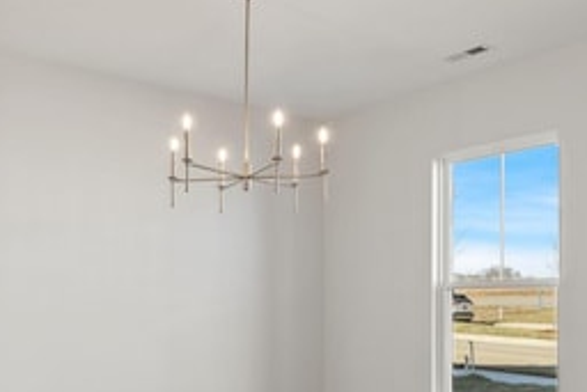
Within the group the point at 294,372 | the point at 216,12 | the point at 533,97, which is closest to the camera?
the point at 216,12

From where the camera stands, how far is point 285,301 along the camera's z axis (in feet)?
18.1

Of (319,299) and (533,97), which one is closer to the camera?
(533,97)

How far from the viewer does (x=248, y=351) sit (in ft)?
17.1

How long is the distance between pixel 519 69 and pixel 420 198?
1.05 m

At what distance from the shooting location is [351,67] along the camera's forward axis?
472 centimetres

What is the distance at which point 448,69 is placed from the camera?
481 centimetres

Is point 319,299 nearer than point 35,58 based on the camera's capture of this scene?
No

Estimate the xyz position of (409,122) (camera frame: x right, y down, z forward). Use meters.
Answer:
(0.82, -0.50, 5.28)

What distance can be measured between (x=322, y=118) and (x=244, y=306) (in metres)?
1.70

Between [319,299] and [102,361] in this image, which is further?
[319,299]

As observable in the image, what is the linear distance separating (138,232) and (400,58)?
80.7 inches

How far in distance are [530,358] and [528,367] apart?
0.06 m

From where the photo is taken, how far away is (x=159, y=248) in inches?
190

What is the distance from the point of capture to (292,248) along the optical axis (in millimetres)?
5630

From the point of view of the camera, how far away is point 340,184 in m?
5.74

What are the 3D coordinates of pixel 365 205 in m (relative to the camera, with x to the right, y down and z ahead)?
(0.55, 0.10, 5.51)

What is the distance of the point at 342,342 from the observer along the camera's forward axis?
18.2ft

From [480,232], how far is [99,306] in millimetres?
2628

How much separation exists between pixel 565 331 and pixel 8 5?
3.62 m

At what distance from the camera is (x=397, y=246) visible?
5.22m

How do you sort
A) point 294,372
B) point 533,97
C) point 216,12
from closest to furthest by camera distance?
point 216,12 < point 533,97 < point 294,372

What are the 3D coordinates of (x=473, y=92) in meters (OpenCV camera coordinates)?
(1.18, -0.65, 4.89)
